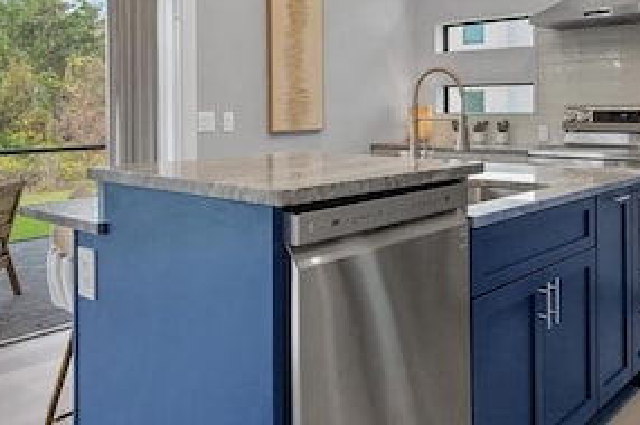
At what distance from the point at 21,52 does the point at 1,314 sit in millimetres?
3952

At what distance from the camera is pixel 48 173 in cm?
684

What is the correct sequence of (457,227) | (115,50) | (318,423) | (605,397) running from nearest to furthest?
(318,423) → (457,227) → (605,397) → (115,50)

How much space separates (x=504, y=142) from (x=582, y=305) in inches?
113

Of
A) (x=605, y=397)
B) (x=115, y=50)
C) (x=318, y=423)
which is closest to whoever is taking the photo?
(x=318, y=423)

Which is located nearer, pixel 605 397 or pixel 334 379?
pixel 334 379

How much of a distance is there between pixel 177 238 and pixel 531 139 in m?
3.95

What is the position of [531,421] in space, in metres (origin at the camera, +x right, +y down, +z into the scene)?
(0.63, 0.61, 2.02)

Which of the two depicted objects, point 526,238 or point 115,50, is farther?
point 115,50

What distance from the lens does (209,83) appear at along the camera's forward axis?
12.5ft

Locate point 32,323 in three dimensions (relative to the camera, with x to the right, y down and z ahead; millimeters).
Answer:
(-1628, 604, 3852)

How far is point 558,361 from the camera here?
2118 millimetres

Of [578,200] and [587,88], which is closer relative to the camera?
[578,200]

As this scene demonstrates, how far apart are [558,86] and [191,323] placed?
12.9ft

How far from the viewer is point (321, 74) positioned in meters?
4.49

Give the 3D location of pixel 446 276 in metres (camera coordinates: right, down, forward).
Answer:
(0.30, 0.14, 1.59)

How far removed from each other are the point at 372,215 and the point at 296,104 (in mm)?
3049

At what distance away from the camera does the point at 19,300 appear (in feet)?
14.2

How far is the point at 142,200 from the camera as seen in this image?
145cm

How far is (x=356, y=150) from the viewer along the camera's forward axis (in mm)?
4865

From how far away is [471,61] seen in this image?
5058 mm

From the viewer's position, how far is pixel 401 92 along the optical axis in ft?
17.5

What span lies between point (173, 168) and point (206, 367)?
467 mm
